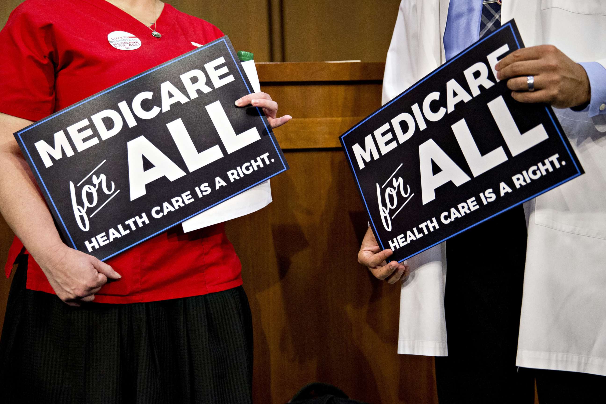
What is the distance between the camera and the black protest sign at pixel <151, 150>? approx. 93.4 centimetres
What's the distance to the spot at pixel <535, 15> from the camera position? approx. 92.4 centimetres
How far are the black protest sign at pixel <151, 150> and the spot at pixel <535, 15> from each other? approx. 65.2 centimetres
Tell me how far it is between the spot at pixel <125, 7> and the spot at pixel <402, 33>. approx. 50.6 centimetres
